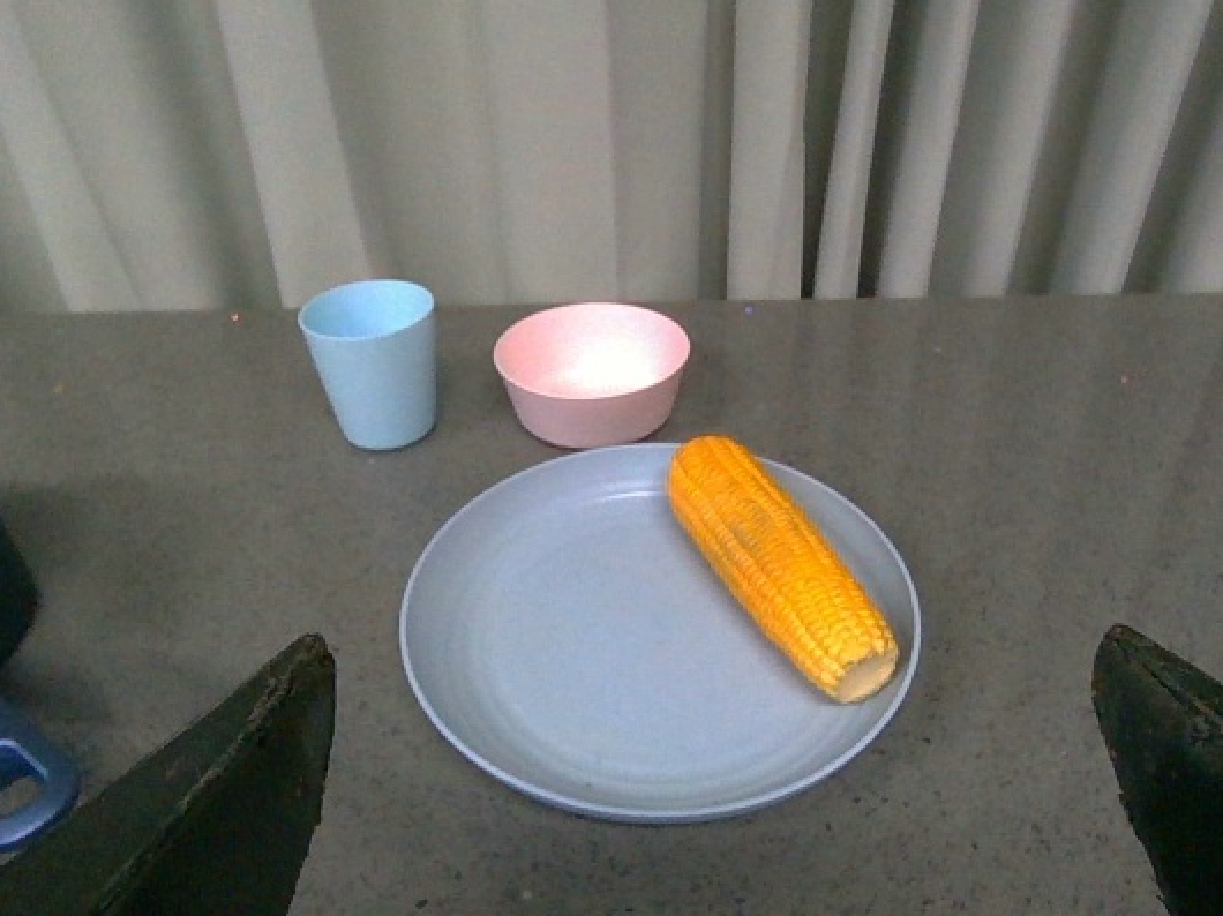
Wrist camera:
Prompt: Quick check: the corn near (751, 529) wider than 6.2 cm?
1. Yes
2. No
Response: 2

